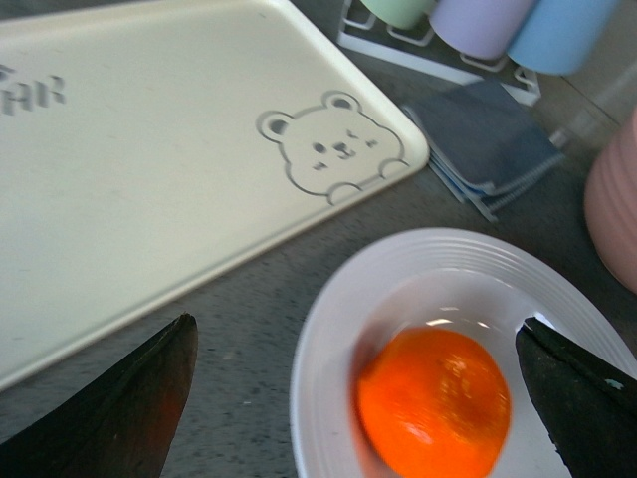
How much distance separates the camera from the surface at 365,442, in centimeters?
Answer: About 19.4 cm.
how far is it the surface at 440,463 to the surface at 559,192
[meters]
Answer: About 0.294 m.
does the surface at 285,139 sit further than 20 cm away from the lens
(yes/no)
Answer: Yes.
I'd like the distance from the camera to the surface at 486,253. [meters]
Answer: About 0.260 m.
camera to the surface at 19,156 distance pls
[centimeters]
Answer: About 26.1 cm.
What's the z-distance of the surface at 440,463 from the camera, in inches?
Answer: About 6.6 in.
